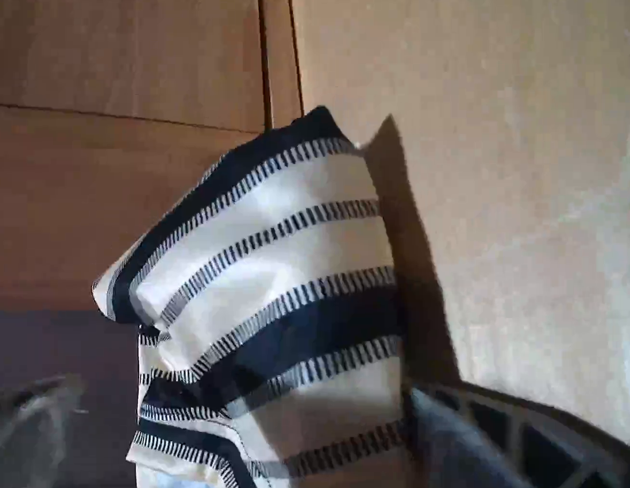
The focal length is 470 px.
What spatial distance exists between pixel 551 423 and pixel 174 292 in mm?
104

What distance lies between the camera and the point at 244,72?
199 mm

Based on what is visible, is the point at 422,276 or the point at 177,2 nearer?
the point at 422,276

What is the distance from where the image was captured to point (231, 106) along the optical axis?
192mm

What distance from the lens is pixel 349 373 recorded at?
0.366 ft

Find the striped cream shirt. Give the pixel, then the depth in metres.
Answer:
(274,379), 0.115 metres

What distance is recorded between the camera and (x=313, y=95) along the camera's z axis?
0.657 ft

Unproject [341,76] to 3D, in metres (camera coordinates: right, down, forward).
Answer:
(0.011, -0.063, 0.179)

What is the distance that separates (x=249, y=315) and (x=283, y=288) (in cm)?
1.4

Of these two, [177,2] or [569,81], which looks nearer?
[569,81]

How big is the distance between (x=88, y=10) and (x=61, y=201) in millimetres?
85

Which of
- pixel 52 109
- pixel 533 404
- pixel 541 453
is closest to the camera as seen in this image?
pixel 541 453

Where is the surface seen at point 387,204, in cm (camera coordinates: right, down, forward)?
(2.3, -1.2, 15.0)

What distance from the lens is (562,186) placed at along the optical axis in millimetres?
97

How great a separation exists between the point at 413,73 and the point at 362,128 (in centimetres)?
2.9

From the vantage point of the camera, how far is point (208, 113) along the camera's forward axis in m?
0.19

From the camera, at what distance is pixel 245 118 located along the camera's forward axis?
19.3 centimetres

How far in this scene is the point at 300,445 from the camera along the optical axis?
109 mm
